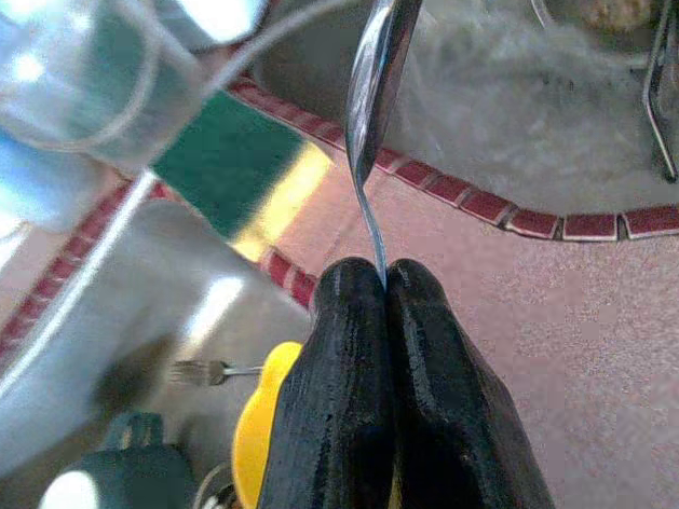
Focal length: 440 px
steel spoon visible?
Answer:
yes
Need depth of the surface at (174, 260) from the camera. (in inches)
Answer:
Close to 14.0 inches.
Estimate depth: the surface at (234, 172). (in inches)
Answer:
Close to 9.1 inches.
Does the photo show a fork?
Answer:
yes
